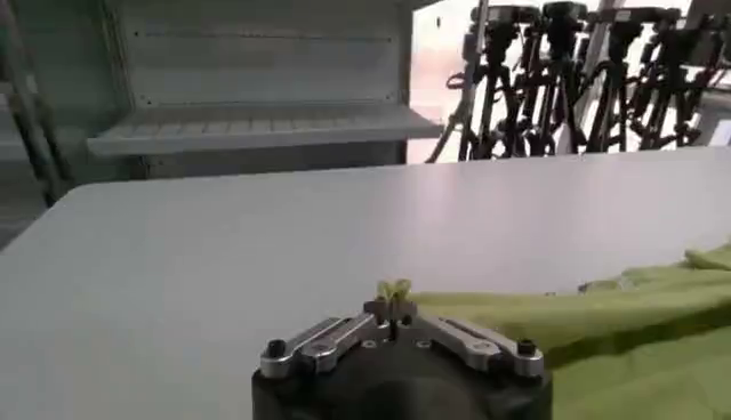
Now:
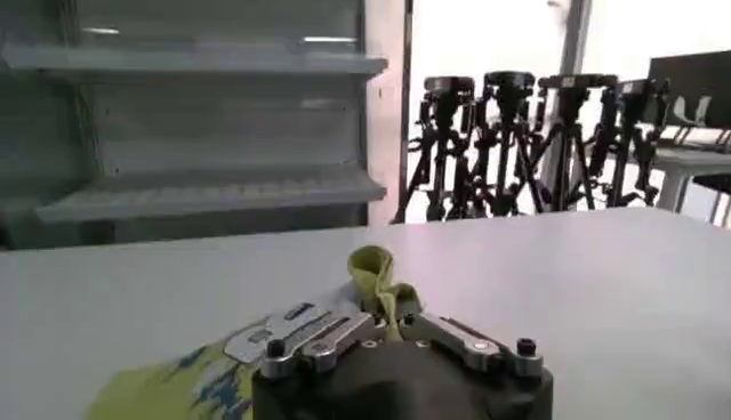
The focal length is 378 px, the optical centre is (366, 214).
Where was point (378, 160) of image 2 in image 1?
[421, 96]
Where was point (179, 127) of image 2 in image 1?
[215, 54]
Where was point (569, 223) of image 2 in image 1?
[669, 160]
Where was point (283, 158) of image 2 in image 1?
[323, 91]
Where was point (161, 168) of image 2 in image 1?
[196, 99]
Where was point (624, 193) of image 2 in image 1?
[662, 135]
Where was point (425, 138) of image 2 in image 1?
[467, 74]
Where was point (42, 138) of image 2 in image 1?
[82, 61]
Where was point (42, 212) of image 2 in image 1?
[93, 144]
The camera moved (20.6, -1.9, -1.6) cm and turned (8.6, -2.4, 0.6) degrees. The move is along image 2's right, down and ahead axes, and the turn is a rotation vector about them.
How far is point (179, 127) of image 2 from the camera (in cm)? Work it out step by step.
In image 1: (215, 54)
Lens distortion: small
Without the rotation = (215, 54) rotated by (-8.6, 2.4, -0.6) degrees = (239, 121)
Disparity in x = 239 - 179 = 60 px
Pixels from centre = 239 - 366 = -127 px
Depth = (focal length × move right - pixels from centre × move ahead) / disparity = (378 × 20.6 - (-127) × (-1.6)) / 60 = (7786.8 - 203.2) / 60 = 7583.6 / 60 = 126.4 cm
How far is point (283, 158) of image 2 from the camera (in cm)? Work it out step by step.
In image 1: (323, 91)
Lens distortion: small
Without the rotation = (323, 91) rotated by (-8.6, 2.4, -0.6) degrees = (339, 152)
Disparity in x = 339 - 283 = 56 px
Pixels from centre = 339 - 366 = -27 px
Depth = (focal length × move right - pixels from centre × move ahead) / disparity = (378 × 20.6 - (-27) × (-1.6)) / 56 = (7786.8 - 43.2) / 56 = 7743.6 / 56 = 138.3 cm
